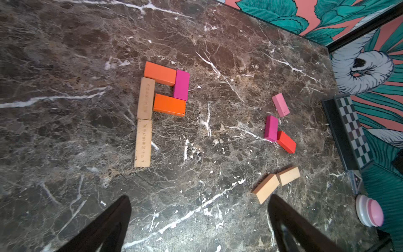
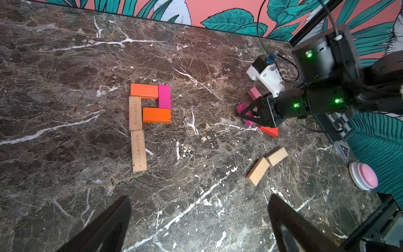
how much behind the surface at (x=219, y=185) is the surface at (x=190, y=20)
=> 195 mm.
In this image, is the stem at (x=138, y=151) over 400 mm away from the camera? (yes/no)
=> No.
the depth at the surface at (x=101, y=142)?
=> 271 mm.
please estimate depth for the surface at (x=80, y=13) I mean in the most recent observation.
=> 357 mm.
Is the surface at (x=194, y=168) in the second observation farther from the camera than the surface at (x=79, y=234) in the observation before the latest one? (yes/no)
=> Yes.
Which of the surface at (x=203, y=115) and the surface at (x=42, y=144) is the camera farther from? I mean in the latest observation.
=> The surface at (x=203, y=115).
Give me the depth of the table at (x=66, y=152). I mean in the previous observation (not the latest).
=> 209 mm.
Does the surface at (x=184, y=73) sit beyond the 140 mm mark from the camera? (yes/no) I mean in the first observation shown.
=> Yes.
